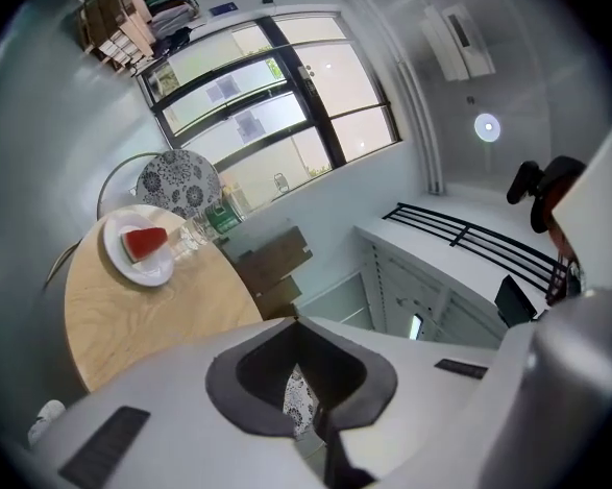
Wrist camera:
Need depth of the spot at column 312, row 106 from the camera. Use m.
2.21 meters.

checking depth order, the spot at column 409, row 178 or the spot at column 273, row 242 nearer the camera?
The spot at column 273, row 242.

Who is nearer to the camera, the spot at column 384, row 224 or the spot at column 242, row 291?
The spot at column 242, row 291.

